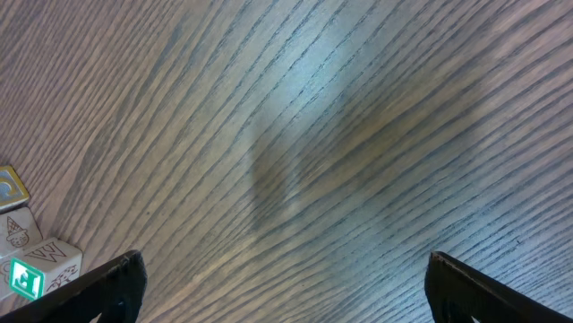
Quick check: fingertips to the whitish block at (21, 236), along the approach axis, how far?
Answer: 10.7 centimeters
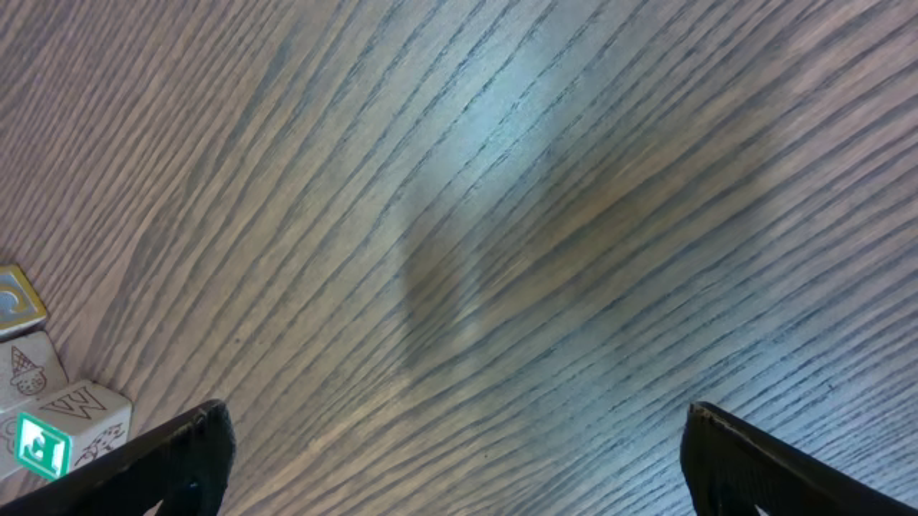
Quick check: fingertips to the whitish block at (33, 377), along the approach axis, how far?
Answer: 10.7 centimeters
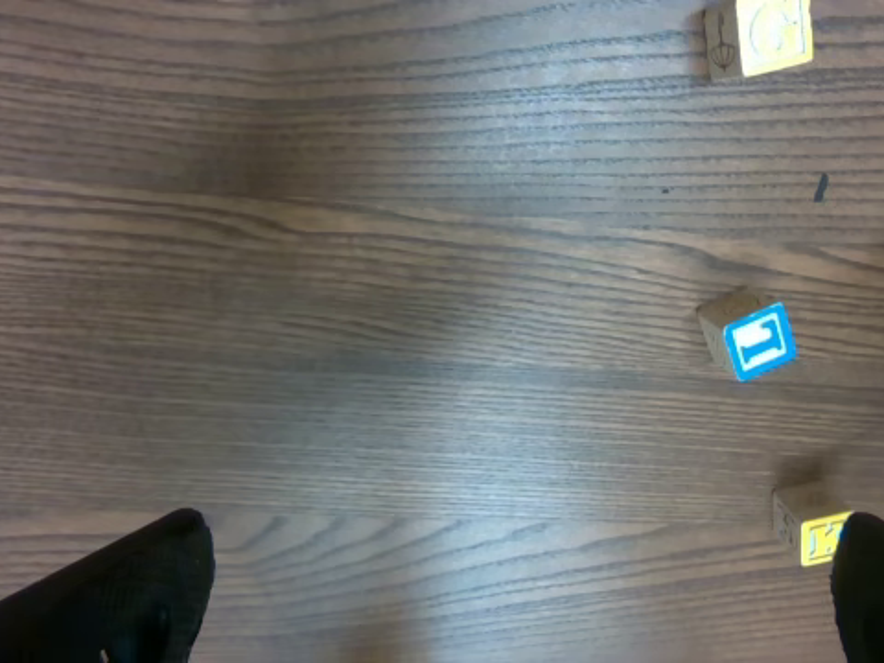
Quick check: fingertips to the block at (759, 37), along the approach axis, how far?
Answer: 19.0 centimeters
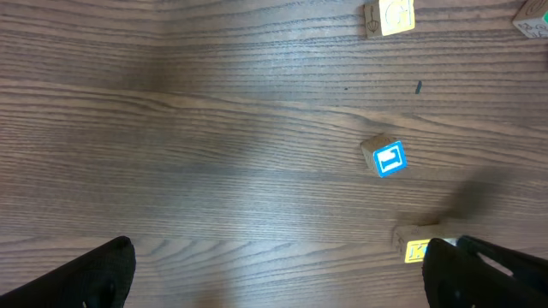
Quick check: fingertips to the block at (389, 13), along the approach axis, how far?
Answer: 19.1 centimeters
